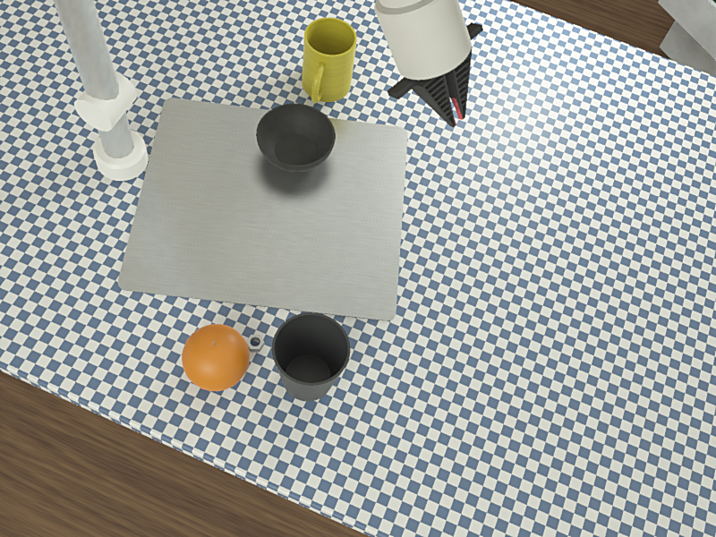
Looking at the cup near (x=310, y=354) and the spot at pixel (x=464, y=112), what sits nearer the lens is the spot at pixel (x=464, y=112).
The bowl near (x=295, y=137) sits 1136 millimetres from the camera.
The spot at pixel (x=266, y=135) is at a depth of 1116 millimetres.
From the viewpoint of this photo, the spot at pixel (x=309, y=398) is 942 millimetres away.
The vector from the nut near (x=253, y=338) to the cup near (x=310, y=354) has a length of 73 millimetres.
distance from the mug near (x=328, y=68) to the bowl near (x=295, y=137) is roughly 106 millimetres
From the viewpoint of this photo, the nut near (x=253, y=338) is 984 millimetres away.
The camera sees the spot at pixel (x=628, y=370) at a depth of 1021 millimetres.
